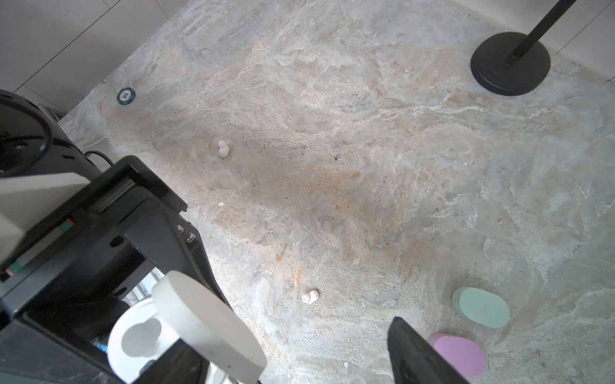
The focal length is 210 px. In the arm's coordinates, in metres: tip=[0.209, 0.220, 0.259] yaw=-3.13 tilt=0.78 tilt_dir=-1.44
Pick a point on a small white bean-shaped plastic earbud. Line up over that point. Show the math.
Small white bean-shaped plastic earbud: at (310, 296)
Spot straight below the gripper: (312, 295)
Gap right in the image: about -0.003 m
Gap up in the image: about -0.002 m
Image right, in the arm's axes = (cos(yaw), sin(yaw)) = (cos(-3.13), sin(-3.13)) = (-1.000, -0.012)
Image up, in the arm's axes = (-sin(yaw), cos(yaw)) = (0.012, -1.000)
Move = gap right * image right + gap up * image up = -0.003 * (-1.000, -0.012) + (-0.002) * (0.012, -1.000) = (0.003, 0.002) m
New position = tip + move = (0.209, 0.220) + (0.003, 0.002) = (0.212, 0.222) m
Distance to move = sqrt(0.003^2 + 0.002^2) = 0.004 m
Lined up before moving (within 0.02 m)? 0.004 < 0.02, so yes
